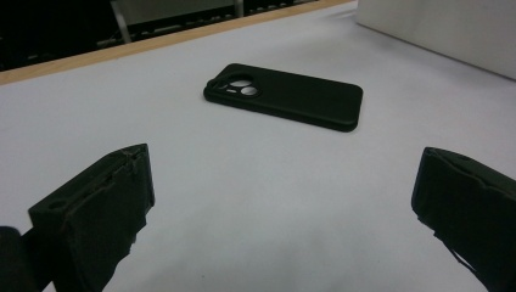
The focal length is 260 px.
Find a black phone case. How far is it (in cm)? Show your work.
Position in the image: (318, 101)
Edges: (208, 81), (360, 110)
Apparent span = √((360 - 208)² + (110 - 81)²) = 155 px
Physical span ≈ 16.2 cm
Distance = focal length · physical span / apparent span = 260 · 16.2 / 155 = 27.2 cm
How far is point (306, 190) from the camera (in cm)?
20.0
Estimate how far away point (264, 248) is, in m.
0.17
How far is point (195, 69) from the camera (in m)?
0.34
